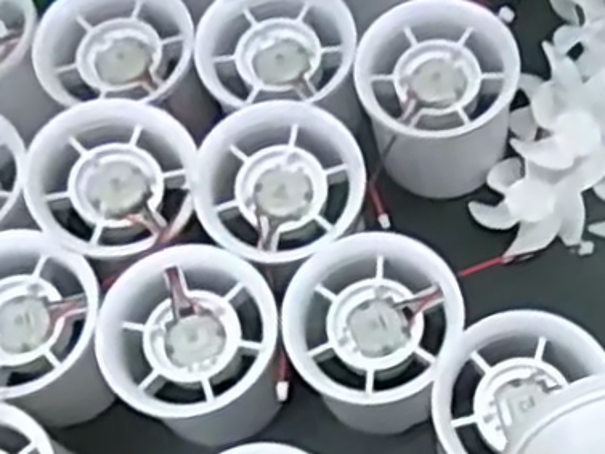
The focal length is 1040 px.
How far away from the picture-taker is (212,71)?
1.237 ft

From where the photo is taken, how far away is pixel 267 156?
361mm

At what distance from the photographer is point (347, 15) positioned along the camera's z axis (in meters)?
0.375

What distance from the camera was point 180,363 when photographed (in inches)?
13.40

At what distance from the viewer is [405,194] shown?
0.401 m

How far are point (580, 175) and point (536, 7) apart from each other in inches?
3.52

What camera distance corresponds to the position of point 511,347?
1.046 feet

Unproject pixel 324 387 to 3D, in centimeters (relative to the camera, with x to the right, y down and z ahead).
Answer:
(0.8, 5.0, 32.3)

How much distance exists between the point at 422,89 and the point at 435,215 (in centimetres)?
5.4

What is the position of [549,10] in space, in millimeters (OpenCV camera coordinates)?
(103, -89, 425)

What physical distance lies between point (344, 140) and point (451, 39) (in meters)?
0.059

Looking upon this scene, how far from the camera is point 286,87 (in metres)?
0.377

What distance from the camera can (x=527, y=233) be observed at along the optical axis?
37.4 cm

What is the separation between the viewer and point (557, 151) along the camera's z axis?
0.375m

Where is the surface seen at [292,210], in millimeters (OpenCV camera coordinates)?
(-2, -5, 356)
